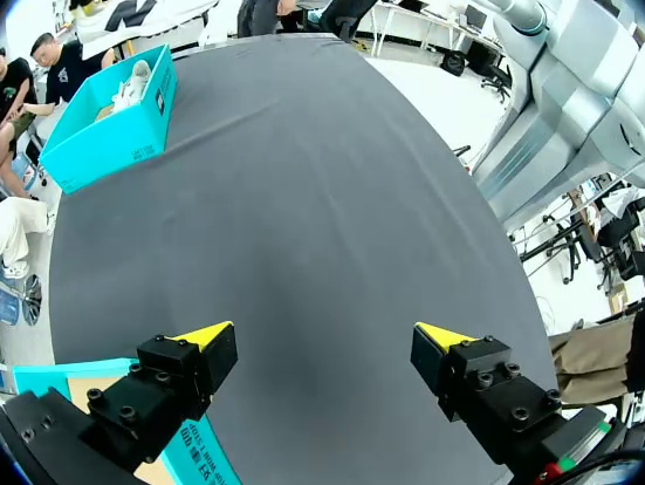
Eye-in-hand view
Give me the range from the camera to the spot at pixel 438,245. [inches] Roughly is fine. That's 16 inches.
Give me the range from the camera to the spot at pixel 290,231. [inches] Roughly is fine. That's 15 inches.
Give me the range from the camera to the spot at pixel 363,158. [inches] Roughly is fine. That's 19 inches.
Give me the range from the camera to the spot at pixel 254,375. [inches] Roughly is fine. That's 11 inches.
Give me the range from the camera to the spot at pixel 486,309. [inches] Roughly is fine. That's 14 inches.
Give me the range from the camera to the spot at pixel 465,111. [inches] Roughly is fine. That's 83 inches.
